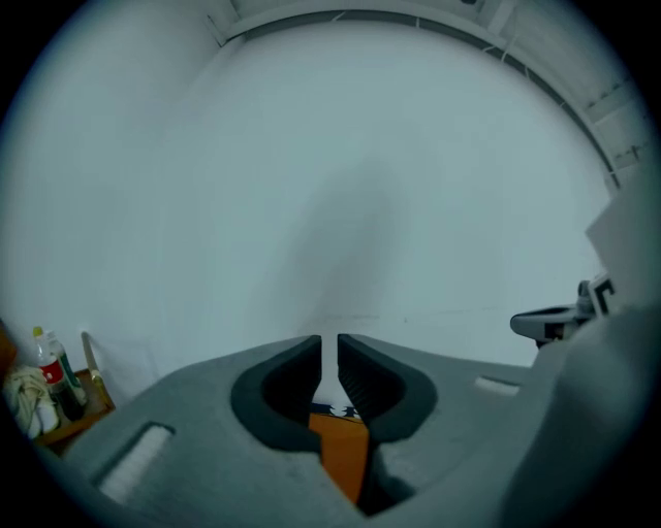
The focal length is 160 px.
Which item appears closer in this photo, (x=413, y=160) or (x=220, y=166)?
(x=413, y=160)

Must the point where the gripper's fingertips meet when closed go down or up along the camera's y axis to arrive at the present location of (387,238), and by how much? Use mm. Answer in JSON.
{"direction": "up", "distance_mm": 107}

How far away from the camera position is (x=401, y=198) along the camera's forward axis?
0.349m

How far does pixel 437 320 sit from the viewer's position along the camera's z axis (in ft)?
1.108

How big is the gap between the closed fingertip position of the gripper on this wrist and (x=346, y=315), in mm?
268

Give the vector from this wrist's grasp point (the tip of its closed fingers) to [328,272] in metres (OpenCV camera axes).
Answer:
(-0.011, -0.026, 0.260)

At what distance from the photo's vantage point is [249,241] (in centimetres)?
39.0

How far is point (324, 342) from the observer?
1.217 ft

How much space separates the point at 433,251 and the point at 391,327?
0.213 meters

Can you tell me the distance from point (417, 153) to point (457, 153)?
0.135m

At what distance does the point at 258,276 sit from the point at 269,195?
0.721 feet

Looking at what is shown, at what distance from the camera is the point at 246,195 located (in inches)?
15.42

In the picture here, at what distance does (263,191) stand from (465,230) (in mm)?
547

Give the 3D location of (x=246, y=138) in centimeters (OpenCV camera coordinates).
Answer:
(-27.4, -40.2, 39.4)

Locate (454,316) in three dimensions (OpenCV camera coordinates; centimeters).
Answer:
(32.4, 14.3, 33.1)

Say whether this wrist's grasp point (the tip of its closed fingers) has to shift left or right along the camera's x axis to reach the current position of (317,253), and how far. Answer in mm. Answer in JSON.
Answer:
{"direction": "left", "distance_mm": 39}

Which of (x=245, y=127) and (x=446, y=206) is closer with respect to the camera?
(x=446, y=206)

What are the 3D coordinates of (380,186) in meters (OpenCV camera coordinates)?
(0.124, -0.187, 0.355)

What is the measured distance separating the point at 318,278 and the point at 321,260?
0.149ft

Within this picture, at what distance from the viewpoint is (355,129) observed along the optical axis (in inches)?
14.15

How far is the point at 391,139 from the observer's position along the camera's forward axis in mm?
349

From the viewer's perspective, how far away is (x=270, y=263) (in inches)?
15.15

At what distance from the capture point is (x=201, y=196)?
1.342ft

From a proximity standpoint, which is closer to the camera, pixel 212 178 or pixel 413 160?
pixel 413 160

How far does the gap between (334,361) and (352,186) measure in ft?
1.483
